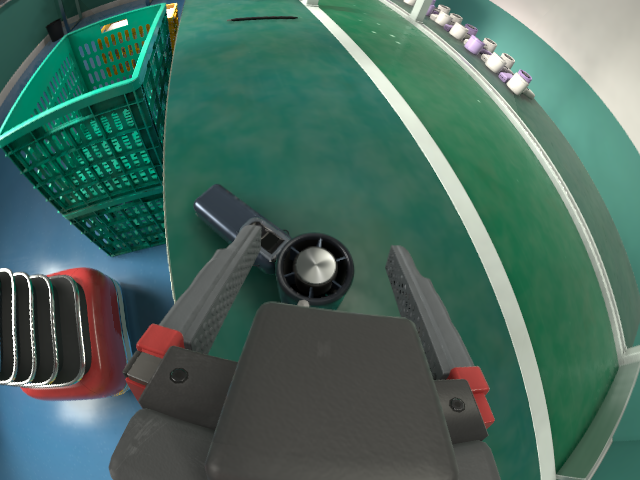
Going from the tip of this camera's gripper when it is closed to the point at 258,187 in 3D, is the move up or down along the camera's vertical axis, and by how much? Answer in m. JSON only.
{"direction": "up", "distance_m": 0.062}

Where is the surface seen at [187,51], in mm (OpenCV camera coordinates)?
(-253, -360, 384)

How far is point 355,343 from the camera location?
0.042m

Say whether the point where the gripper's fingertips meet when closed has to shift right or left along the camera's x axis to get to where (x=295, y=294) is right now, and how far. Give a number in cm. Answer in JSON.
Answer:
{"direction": "left", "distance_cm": 2.0}

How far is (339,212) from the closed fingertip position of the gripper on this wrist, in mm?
129

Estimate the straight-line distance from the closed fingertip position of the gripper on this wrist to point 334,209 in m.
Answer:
0.130

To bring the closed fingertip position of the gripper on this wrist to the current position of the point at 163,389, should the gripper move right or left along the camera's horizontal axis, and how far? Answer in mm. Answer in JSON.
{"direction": "left", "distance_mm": 38}

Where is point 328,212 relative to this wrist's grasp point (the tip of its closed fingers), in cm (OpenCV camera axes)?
(0.6, -3.4, 12.1)

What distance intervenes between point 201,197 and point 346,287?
0.518 ft

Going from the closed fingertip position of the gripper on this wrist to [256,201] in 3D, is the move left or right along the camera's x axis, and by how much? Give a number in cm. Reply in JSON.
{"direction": "left", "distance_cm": 7.0}

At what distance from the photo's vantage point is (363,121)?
1.206 ft

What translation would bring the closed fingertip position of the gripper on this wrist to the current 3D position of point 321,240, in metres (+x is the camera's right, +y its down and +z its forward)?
(-0.002, -0.004, 0.040)

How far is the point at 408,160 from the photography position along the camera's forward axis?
0.351m

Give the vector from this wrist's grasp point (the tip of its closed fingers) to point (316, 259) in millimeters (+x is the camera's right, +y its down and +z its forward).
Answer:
(-6, 9, 26)

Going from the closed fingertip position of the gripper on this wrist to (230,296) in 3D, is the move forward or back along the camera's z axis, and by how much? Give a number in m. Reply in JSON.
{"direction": "back", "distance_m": 0.055}

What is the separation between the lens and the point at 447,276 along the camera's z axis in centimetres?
28.6

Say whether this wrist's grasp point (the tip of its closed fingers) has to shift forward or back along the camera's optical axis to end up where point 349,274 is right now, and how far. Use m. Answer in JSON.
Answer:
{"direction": "forward", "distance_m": 0.024}

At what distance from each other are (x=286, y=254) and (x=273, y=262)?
0.056 feet

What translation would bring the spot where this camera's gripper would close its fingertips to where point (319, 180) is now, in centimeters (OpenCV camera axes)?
(-0.4, -7.3, 13.6)

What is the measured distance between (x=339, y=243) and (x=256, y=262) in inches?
2.79
